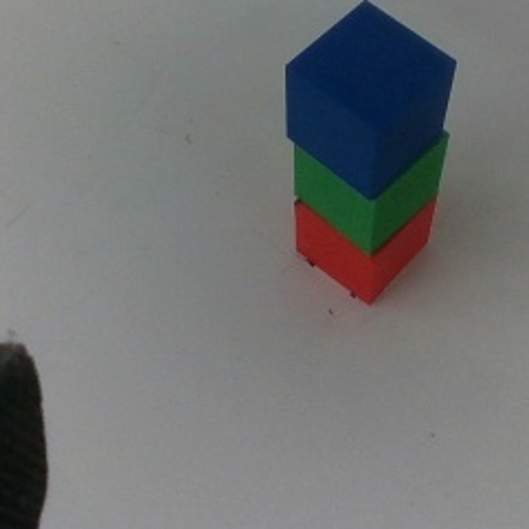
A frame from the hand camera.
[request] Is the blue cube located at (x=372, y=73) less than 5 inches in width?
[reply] yes
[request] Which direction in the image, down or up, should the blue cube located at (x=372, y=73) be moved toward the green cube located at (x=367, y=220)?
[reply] down
